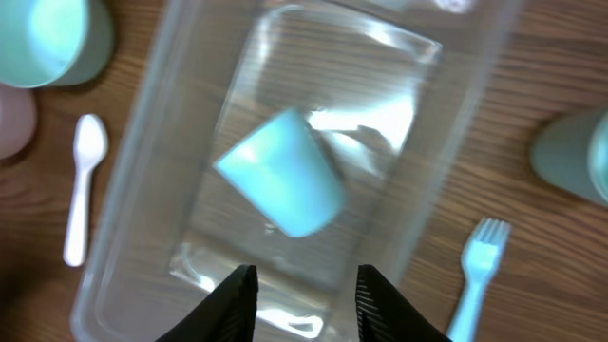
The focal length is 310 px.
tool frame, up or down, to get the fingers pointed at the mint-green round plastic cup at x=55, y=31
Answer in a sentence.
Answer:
In the gripper's frame, the vertical direction toward the mint-green round plastic cup at x=55, y=31 is up.
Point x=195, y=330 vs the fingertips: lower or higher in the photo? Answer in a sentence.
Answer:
Point x=195, y=330 is lower in the photo.
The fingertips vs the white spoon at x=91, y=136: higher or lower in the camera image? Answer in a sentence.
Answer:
The fingertips are lower in the camera image.
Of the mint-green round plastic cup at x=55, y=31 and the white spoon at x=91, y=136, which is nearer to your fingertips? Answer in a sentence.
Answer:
Among the mint-green round plastic cup at x=55, y=31 and the white spoon, the end effector's fingertips are closer to the white spoon.
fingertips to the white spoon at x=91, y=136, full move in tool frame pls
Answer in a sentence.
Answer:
The TCP reaches the white spoon at x=91, y=136 after a tool-frame translation of 20.8 cm left, 2.4 cm down and 21.4 cm forward.
